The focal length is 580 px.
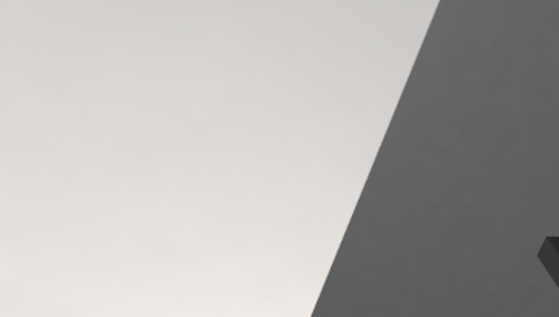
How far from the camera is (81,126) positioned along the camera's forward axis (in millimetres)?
428

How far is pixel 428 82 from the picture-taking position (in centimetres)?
153.3

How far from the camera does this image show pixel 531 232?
1.997 m

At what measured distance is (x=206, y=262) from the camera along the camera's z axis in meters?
0.557
